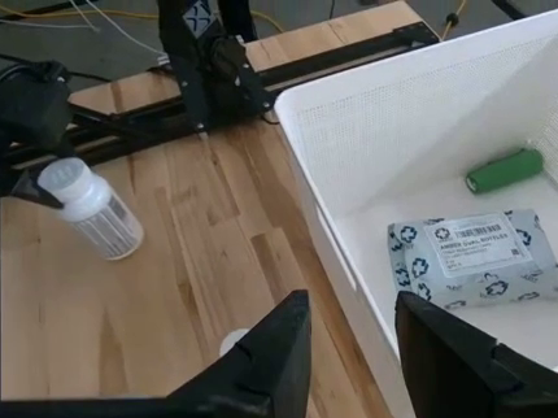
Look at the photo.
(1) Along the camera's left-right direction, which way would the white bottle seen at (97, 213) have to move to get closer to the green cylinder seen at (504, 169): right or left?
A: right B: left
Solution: A
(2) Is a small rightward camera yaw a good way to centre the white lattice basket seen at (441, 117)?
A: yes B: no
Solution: A
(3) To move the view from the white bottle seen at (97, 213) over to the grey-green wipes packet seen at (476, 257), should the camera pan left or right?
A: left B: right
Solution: B
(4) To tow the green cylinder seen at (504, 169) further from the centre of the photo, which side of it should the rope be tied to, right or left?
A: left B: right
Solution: B
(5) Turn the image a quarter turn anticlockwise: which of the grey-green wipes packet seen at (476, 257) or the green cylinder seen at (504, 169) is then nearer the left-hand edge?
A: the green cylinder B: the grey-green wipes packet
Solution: A
